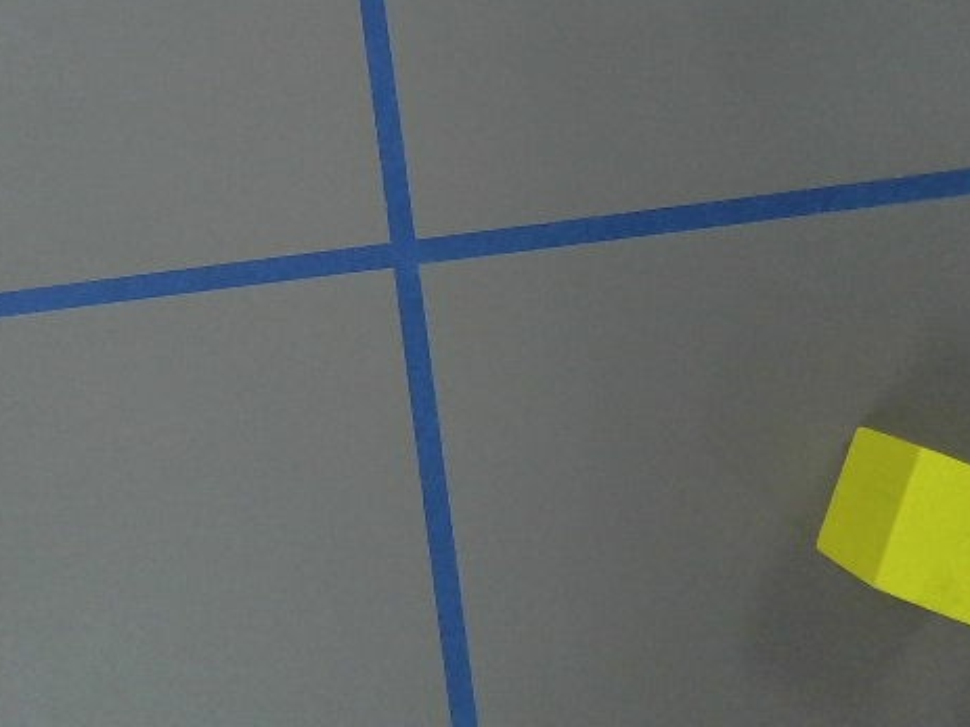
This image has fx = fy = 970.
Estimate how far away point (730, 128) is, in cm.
37.9
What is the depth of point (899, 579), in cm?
31.6
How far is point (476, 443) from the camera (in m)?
0.381
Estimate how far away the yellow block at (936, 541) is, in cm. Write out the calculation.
Actual span ≈ 4.8 cm
Opposite edges: (914, 601), (966, 464)
Span in the image = √((966 - 914)² + (601 - 464)²) = 147 px
Depth = focal length × actual span / span in the image = 970 × 4.8 / 147 = 31.7 cm
